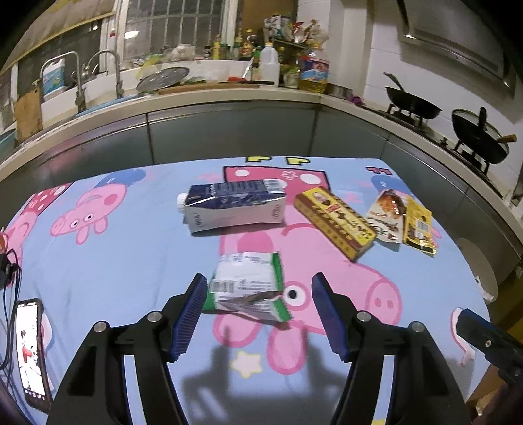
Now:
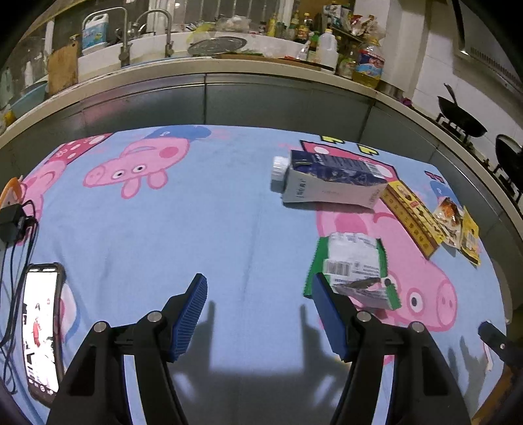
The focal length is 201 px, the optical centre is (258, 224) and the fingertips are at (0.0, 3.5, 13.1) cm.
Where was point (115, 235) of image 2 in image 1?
[73, 273]
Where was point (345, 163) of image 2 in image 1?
[239, 187]
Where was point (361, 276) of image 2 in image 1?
[249, 291]
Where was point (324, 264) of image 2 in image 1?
[211, 284]
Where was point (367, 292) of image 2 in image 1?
[247, 306]
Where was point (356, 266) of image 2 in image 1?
[242, 283]
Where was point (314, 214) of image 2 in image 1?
[218, 238]
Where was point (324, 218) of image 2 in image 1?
[227, 241]
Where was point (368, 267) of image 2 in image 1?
[257, 283]
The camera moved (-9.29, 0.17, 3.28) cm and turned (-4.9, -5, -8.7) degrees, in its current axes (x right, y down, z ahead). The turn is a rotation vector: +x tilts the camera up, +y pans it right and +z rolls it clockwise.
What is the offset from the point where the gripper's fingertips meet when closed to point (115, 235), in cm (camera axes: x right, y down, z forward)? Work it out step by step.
Same point in image 1: (73, 273)
Lens distortion: too large to triangulate
Estimated depth ~ 17.3 cm
Right of the camera ~ -15.1 cm
Down from the camera ~ 1.1 cm
Offset = (right, down, depth) - fingertips = (-15.1, 1.1, 17.3) - (0.0, 3.5, 13.1) = (-15.1, -2.4, 4.2) cm
Between the fingers? no
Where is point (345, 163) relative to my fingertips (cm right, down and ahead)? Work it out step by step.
Same point in image 1: (239, 187)
Lens distortion: too large to triangulate
Estimated depth ~ 20.6 cm
Right of the camera ~ 9.9 cm
Down from the camera ~ -7.0 cm
Offset = (right, down, depth) - fingertips = (9.9, -7.0, 20.6) - (0.0, 3.5, 13.1) = (9.9, -10.5, 7.5) cm
Between the fingers? no
